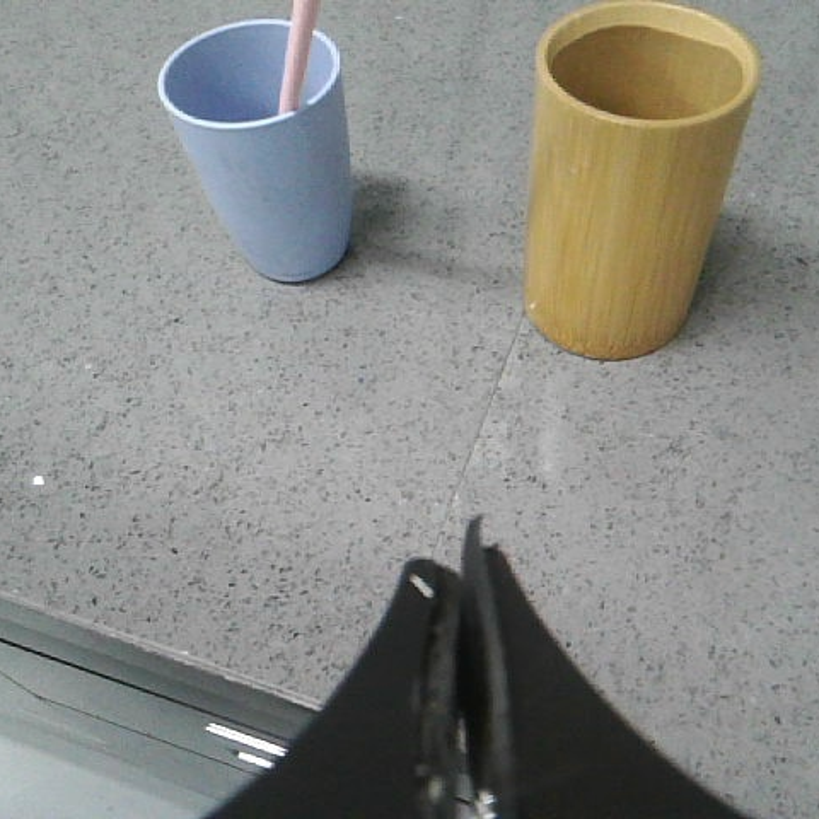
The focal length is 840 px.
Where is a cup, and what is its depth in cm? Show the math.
Location: (261, 152)
Edges: (200, 178), (346, 123)
Size in the image = √((346 − 200)² + (178 − 123)²) = 156 px
Actual size ≈ 6.9 cm
Distance from the camera = focal length × actual size ÷ size in the image = 840 × 6.9 ÷ 156 = 37.2 cm
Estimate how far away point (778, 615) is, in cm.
32.0
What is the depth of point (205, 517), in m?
0.357
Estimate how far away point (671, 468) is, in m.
0.359
